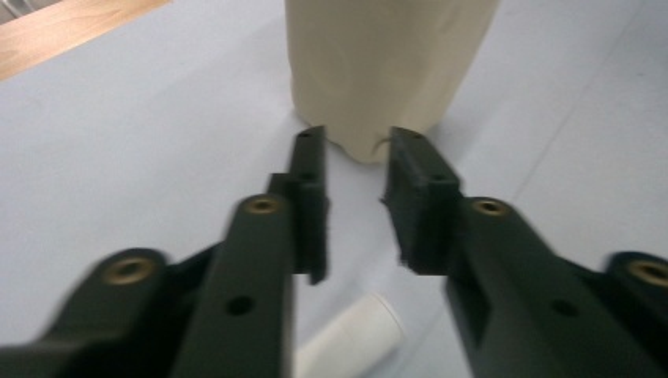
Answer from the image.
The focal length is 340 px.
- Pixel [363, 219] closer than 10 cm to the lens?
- No
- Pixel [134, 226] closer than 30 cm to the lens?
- Yes
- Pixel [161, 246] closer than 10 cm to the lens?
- No
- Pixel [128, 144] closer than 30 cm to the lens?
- Yes
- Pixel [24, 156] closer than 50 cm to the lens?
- Yes
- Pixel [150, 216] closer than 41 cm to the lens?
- Yes
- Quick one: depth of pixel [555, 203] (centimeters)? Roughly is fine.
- 20 cm
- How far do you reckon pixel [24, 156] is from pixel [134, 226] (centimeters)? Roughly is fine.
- 8 cm
